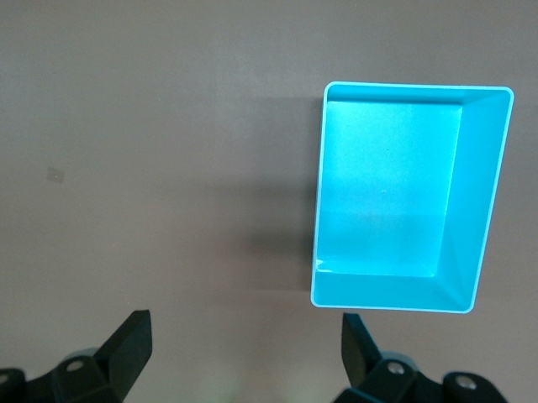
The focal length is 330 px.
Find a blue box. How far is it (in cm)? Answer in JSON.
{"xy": [412, 153], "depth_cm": 53.3}
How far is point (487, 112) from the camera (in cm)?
46.2
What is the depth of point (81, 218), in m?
0.574
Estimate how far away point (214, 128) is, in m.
0.533
